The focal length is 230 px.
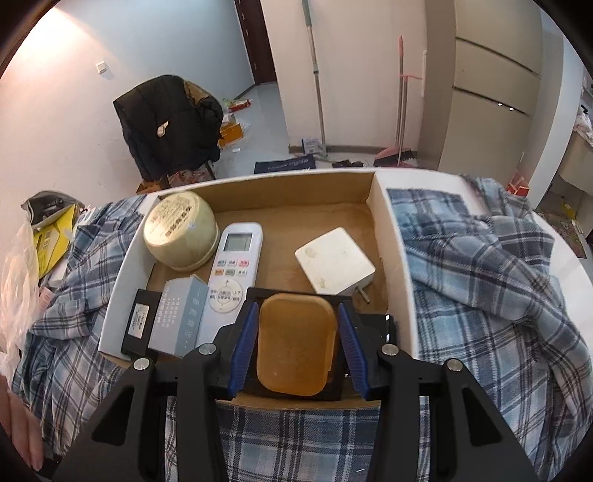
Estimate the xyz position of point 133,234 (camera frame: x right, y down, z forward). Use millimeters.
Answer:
(-206, -17, 238)

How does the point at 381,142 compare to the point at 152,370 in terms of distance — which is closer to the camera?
the point at 152,370

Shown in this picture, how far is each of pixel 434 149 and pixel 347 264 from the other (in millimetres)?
1243

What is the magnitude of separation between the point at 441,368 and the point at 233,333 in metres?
0.09

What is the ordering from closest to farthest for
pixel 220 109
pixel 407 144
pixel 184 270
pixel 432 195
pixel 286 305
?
pixel 286 305 → pixel 184 270 → pixel 432 195 → pixel 220 109 → pixel 407 144

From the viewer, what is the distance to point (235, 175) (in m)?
1.57

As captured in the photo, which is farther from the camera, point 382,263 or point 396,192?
point 396,192

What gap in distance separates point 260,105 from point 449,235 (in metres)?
3.06

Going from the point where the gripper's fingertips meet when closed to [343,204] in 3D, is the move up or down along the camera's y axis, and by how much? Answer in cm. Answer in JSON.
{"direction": "up", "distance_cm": 7.9}

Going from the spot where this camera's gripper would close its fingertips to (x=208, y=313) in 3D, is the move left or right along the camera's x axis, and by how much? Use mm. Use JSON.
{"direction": "left", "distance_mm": 68}

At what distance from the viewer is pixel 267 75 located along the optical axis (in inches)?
123.75

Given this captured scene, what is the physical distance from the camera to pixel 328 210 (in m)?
0.22

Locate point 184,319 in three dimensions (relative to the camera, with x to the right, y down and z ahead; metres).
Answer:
(-0.081, 0.053, 0.146)

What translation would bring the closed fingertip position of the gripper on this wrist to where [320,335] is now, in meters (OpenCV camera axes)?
(0.012, 0.011, -0.014)

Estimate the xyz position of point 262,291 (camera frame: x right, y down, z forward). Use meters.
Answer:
(-0.021, 0.028, 0.144)

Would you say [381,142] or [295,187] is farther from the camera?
[381,142]

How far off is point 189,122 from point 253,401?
133.9 centimetres

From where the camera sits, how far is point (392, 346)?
0.07m

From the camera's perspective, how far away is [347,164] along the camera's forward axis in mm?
1415

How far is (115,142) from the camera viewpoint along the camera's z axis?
1.23 m

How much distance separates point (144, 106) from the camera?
0.88m

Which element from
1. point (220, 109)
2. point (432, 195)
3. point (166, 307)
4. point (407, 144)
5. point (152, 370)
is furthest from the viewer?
point (407, 144)

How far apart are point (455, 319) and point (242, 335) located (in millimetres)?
165

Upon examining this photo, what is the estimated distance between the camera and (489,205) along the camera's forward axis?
0.19 m

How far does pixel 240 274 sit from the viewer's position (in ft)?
0.58

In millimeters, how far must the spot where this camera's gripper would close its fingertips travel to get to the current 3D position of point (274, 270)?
68

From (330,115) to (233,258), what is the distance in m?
1.45
